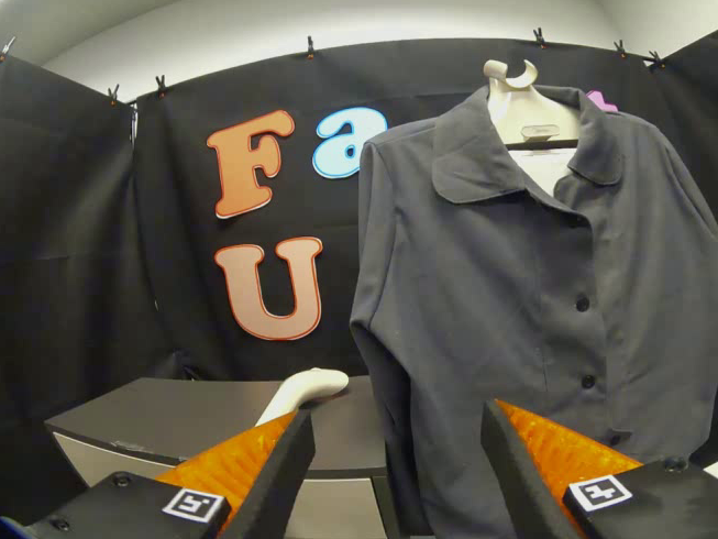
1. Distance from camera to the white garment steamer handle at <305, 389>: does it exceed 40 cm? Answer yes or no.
Yes.
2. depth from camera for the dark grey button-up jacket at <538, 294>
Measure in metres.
Approximately 0.314 m.
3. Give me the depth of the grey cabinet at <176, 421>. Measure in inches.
17.2 in, roughly.
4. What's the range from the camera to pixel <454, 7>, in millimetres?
Around 1057 mm.
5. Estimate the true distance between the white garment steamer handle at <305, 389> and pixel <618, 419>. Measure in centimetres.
Close to 41.4 cm.
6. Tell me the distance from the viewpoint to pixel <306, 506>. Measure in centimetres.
30.6 cm from the camera.
